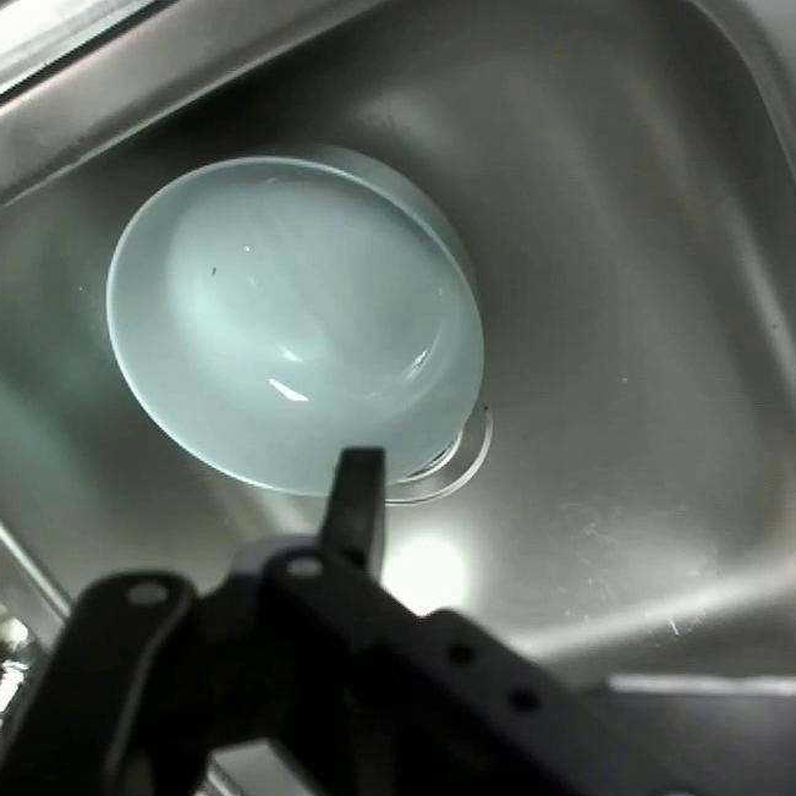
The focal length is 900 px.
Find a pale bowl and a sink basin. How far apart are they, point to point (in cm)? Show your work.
Pale bowl: at (297, 328), depth ≈ 47.7 cm
Sink basin: at (627, 316), depth ≈ 45.9 cm
Difference in the image plane ≈ 17.2 cm
Depth difference = 47.7 − 45.9 = 1.8 cm
Distance = √(difference in the image plane² + depth difference²) = √(17.2² + 1.8²) = 17.3 cm
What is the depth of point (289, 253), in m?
0.457
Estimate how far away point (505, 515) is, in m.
0.531
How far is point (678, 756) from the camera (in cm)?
7.9
